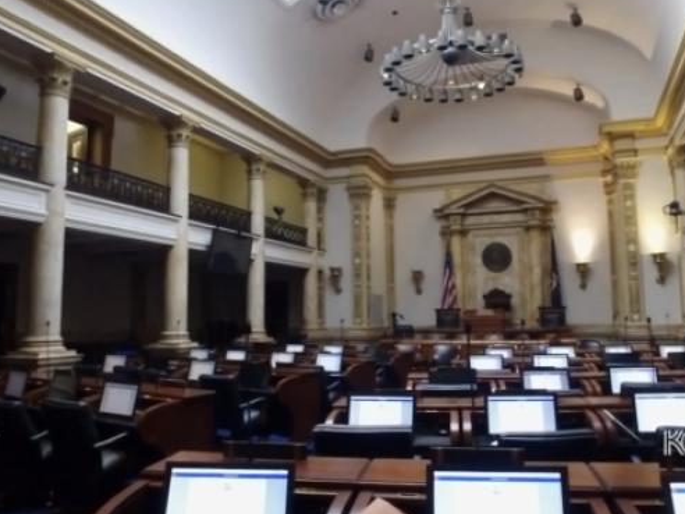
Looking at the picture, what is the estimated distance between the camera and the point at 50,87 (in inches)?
331

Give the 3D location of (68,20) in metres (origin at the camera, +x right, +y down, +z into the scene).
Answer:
(-3.84, -3.32, 8.41)

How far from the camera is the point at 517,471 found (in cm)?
194

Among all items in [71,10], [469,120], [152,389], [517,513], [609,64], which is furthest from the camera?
[469,120]

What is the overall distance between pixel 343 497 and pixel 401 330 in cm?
1466

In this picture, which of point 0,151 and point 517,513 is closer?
point 517,513

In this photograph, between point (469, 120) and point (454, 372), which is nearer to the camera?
point (454, 372)

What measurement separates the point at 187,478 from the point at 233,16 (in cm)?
391

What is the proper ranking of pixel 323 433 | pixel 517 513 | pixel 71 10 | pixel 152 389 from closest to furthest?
1. pixel 517 513
2. pixel 323 433
3. pixel 152 389
4. pixel 71 10

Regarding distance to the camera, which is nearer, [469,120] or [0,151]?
[0,151]

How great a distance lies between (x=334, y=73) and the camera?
1108 centimetres

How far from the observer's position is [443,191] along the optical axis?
18.7m

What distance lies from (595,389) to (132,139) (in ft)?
35.0

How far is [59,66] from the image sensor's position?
8412 millimetres

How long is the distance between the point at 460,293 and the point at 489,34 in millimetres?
10335

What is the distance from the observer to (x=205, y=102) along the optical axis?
1163cm

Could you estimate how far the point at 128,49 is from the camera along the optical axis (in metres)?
9.50

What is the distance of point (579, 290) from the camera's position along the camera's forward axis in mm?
16997

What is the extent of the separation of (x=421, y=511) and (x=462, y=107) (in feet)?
55.7

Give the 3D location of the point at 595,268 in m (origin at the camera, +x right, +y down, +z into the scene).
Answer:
(6.95, 0.31, 16.94)

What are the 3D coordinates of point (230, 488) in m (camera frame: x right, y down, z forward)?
(-0.38, 0.78, 2.02)

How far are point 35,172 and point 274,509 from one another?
7842 millimetres

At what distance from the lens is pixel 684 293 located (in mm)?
13982
